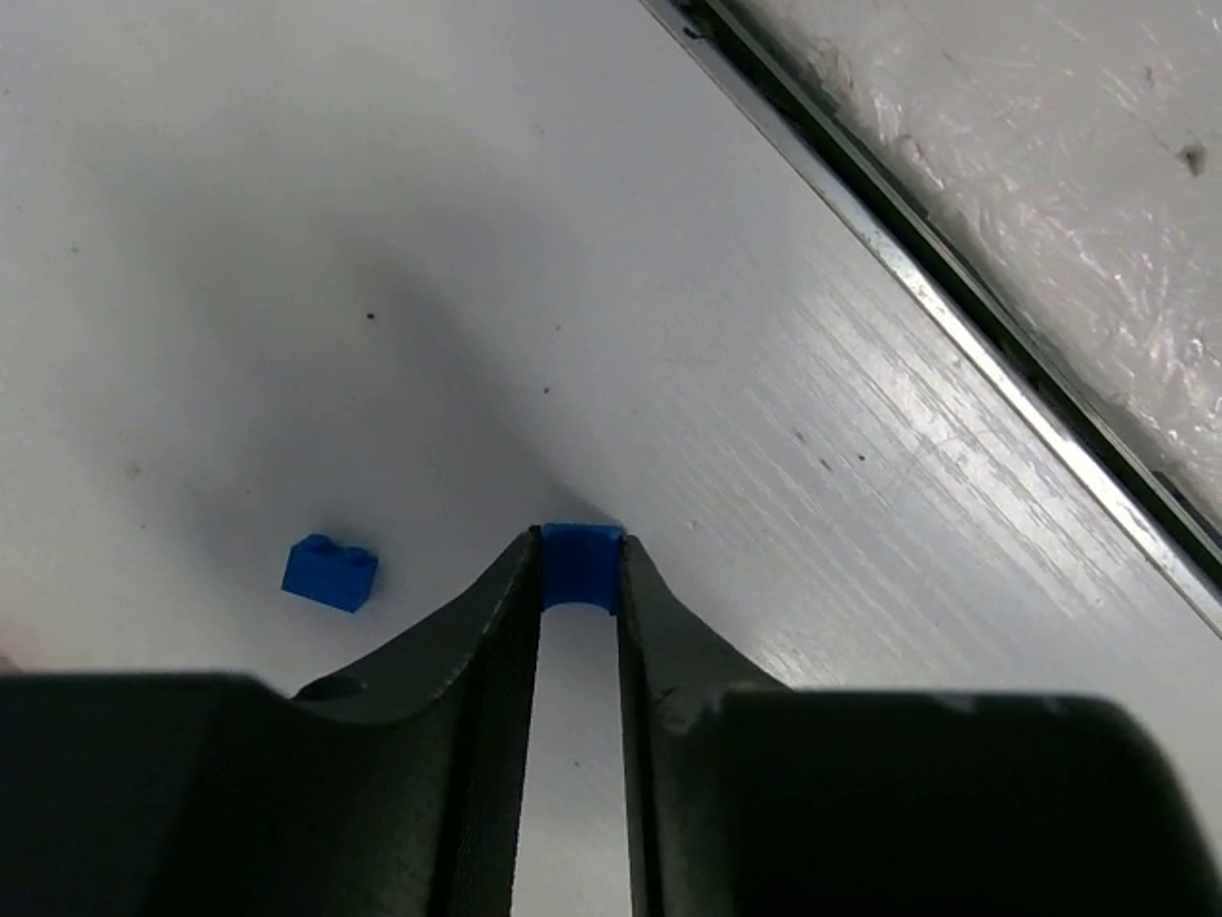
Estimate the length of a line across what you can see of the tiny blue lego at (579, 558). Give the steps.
Actual span ~ 1.6 cm
Edge pixels: (577, 602), (582, 524)
Span in the image = sqrt((582 - 577)**2 + (602 - 524)**2) = 78 px
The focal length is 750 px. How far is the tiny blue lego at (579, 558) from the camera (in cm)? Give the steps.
Depth = focal length * actual span / span in the image = 750 * 1.6 / 78 = 15.4 cm
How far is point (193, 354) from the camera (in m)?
0.149
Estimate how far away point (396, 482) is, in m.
0.152
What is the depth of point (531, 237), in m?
0.142
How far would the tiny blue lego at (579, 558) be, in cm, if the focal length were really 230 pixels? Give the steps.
Depth = focal length * actual span / span in the image = 230 * 1.6 / 78 = 4.7 cm
